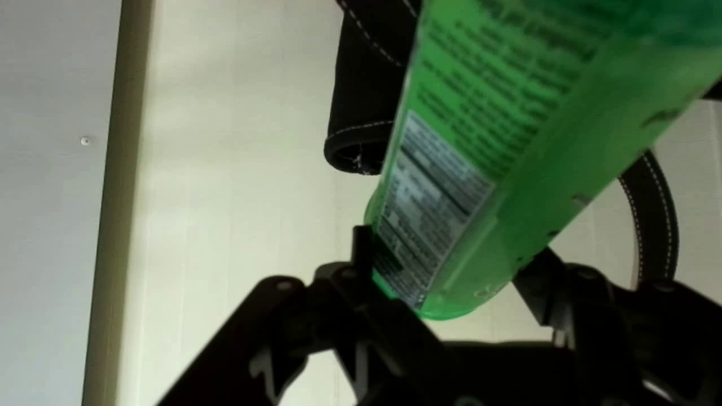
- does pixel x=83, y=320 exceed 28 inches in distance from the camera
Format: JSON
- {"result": false}
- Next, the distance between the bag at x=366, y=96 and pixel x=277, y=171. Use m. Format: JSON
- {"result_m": 0.291}
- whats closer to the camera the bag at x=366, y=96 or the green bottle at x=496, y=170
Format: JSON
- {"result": "green bottle"}
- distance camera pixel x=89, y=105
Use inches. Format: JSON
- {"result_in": 23.2}
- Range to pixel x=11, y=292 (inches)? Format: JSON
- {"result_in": 20.0}
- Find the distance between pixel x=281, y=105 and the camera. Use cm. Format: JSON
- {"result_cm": 52.1}
